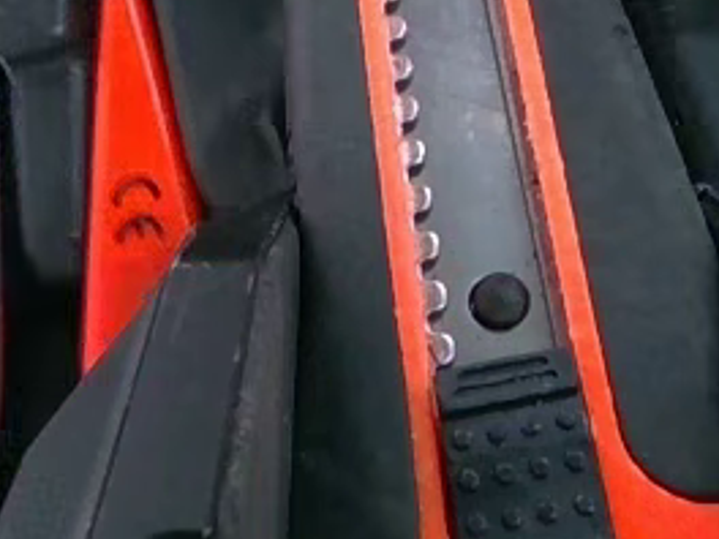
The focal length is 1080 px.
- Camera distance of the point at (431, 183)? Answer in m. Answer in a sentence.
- The distance between the lens and the point at (431, 183) is 0.093 m.
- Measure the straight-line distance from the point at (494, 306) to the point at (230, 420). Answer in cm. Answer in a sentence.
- The actual distance between the point at (494, 306) and the point at (230, 420) is close to 2.9 cm.
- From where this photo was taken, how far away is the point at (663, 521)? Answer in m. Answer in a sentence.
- The estimated depth of the point at (663, 521) from the camera is 0.079 m.
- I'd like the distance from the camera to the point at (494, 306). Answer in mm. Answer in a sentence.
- The point at (494, 306) appears at a camera distance of 88 mm.
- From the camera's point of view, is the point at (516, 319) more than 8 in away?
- no
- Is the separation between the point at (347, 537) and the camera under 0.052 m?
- no
